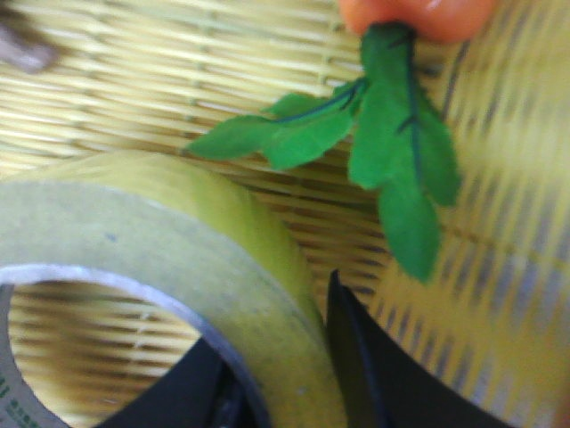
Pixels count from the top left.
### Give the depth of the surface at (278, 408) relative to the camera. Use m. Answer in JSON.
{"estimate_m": 0.090}

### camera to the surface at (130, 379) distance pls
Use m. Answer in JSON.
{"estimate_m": 0.168}

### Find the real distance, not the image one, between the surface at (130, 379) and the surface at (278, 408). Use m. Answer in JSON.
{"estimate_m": 0.100}

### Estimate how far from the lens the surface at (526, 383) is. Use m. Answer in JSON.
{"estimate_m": 0.105}

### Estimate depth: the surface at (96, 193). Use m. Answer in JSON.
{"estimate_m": 0.085}

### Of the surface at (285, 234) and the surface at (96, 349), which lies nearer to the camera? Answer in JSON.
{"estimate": "surface at (285, 234)"}

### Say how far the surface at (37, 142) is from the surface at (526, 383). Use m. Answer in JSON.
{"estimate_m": 0.166}

